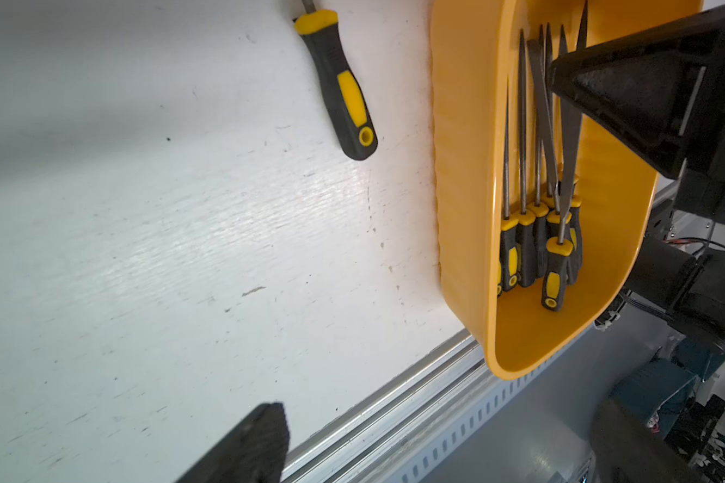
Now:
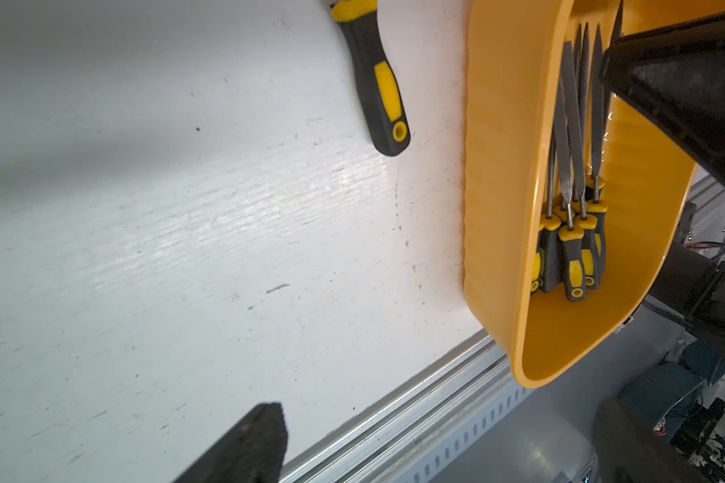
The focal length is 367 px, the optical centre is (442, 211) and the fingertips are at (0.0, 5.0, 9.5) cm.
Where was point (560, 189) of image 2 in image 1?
[533, 184]
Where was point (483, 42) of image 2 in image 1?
[443, 48]
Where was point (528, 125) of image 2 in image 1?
[485, 126]
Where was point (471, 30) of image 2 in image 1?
[433, 38]
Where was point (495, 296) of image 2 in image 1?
[468, 291]
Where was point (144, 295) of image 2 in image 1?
[120, 300]
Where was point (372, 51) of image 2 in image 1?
[335, 61]
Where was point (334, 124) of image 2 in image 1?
[303, 131]
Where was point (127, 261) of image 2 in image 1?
[102, 267]
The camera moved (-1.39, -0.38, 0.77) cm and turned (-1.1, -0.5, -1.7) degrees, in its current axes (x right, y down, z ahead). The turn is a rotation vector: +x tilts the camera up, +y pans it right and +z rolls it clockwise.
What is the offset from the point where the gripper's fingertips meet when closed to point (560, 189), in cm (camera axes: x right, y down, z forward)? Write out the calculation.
In image 1: (533, 184)
Lens distortion: small
Corrected for the turn = (533, 184) rotated by (1.1, 0.5, 1.7) degrees = (537, 180)
Shift in x = 537 - 560 = -23 px
Pixels from centre = 537 - 442 = 95 px
Depth = (focal length * move right - pixels from centre * move ahead) / shift = (367 * (-1.39) - 95 * 0.77) / (-23) = (-510.13 - 73.15) / (-23) = -583.28 / (-23) = 25.4 cm
Right of the camera = (x - centre x) * depth / focal length = (560 - 442) * 25.4 / 367 = 8.2 cm
Down from the camera = (y - centre y) * depth / focal length = (189 - 211) * 25.4 / 367 = -1.5 cm
Offset = (right, down, depth) - fingertips = (8.2, -1.5, 25.4) - (0.0, 5.0, 9.5) = (8.2, -6.5, 15.9) cm
Between the fingers? no
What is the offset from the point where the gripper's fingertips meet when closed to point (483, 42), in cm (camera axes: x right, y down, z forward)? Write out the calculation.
In image 1: (443, 48)
Lens distortion: small
Corrected for the turn = (443, 48) rotated by (1.1, 0.5, 1.7) degrees = (451, 40)
Shift in x = 451 - 483 = -32 px
Pixels from centre = 451 - 442 = 9 px
Depth = (focal length * move right - pixels from centre * move ahead) / shift = (367 * (-1.39) - 9 * 0.77) / (-32) = (-510.13 - 6.93) / (-32) = -517.06 / (-32) = 16.2 cm
Right of the camera ≈ 1.8 cm
Down from the camera ≈ -7.0 cm
Offset = (right, down, depth) - fingertips = (1.8, -7.0, 16.2) - (0.0, 5.0, 9.5) = (1.8, -12.0, 6.7) cm
Between the fingers? no
